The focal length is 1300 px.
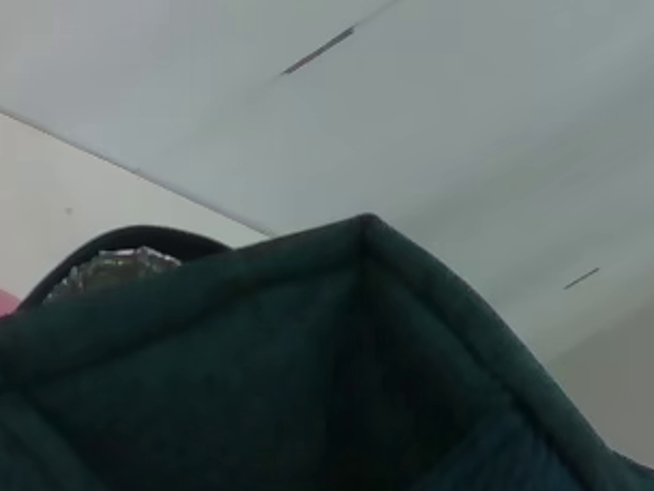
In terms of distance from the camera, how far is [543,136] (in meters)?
0.934

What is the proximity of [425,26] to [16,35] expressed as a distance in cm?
23.7

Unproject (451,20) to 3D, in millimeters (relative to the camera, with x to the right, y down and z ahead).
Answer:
(68, -124, 715)

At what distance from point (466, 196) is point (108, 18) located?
448 mm

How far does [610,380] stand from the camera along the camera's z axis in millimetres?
1659

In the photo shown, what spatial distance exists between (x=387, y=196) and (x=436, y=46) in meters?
0.192

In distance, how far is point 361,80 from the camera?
0.734 m

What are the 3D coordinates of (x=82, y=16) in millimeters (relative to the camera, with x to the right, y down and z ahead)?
(-106, -100, 574)

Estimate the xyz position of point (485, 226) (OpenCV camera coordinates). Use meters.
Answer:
(0.130, -0.016, 1.062)

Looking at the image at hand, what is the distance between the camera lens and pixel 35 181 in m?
0.615

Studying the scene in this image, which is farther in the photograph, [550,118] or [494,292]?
[494,292]

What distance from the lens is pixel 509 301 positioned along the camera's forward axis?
4.292ft

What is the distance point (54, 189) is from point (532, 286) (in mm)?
748

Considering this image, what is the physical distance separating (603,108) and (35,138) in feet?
1.495

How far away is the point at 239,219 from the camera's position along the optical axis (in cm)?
83.9

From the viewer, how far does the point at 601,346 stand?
1663 millimetres

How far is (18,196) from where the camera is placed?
1.943ft

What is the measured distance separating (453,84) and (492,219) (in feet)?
0.919

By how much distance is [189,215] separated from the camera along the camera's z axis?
0.772 metres
